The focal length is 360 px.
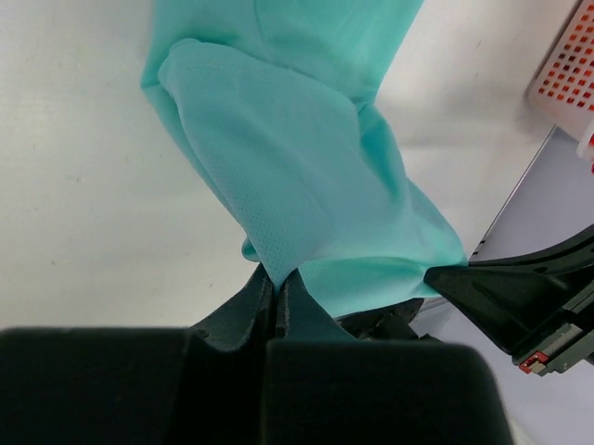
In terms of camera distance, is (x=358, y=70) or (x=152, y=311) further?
(x=152, y=311)

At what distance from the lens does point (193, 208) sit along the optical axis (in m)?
0.32

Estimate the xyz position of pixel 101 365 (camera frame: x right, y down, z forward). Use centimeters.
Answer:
(-1.7, 1.2, 3.2)

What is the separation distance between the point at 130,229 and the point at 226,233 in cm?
9.0

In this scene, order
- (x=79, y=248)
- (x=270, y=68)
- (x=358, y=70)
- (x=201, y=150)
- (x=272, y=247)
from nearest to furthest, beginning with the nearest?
(x=272, y=247), (x=201, y=150), (x=270, y=68), (x=79, y=248), (x=358, y=70)

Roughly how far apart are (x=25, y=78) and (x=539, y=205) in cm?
77.8

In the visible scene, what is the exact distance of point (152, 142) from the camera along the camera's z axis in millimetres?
269

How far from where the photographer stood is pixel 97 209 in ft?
0.91

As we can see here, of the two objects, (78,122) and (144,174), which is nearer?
(78,122)

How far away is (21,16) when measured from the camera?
19.5 centimetres

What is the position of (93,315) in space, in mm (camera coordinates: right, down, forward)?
(-188, 84, 334)

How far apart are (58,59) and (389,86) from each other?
0.903 feet

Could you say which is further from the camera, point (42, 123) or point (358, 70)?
point (358, 70)

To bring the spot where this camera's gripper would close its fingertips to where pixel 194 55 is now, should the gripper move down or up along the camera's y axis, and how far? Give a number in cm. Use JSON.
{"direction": "up", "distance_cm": 12.5}

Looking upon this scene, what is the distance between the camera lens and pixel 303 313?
89mm

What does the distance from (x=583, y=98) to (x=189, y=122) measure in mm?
451

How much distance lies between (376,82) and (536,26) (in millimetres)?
243

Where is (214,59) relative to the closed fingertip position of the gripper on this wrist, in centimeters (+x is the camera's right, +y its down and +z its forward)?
(-4.7, -12.5, 8.6)

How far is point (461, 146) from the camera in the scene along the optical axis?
0.48 metres

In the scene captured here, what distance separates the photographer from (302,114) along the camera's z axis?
0.26 meters

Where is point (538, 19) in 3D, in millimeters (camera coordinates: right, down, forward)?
(278, -236, 412)

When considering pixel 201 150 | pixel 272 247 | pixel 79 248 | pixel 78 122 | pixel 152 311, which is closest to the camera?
pixel 272 247

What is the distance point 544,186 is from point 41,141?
766 millimetres

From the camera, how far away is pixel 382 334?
0.61 meters

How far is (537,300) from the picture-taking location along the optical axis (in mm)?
252

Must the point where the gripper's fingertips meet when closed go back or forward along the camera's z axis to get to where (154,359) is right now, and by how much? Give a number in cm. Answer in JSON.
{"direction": "back", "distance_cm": 11.7}

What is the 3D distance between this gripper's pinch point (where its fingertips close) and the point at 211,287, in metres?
0.26
